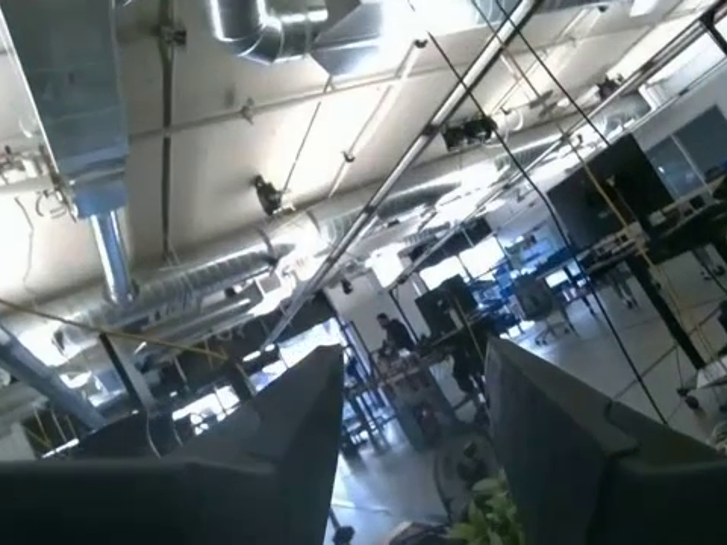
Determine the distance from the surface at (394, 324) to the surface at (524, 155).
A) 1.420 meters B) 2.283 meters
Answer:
B
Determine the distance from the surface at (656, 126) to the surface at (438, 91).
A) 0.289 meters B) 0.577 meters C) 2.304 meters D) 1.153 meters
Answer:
C
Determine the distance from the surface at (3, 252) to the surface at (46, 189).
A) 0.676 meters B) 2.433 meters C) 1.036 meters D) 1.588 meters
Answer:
A
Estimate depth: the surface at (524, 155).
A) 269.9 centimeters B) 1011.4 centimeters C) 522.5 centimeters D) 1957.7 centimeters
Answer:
C
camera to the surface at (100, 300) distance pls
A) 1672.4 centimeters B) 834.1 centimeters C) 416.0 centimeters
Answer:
C
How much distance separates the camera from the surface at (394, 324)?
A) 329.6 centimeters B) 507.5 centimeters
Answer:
B
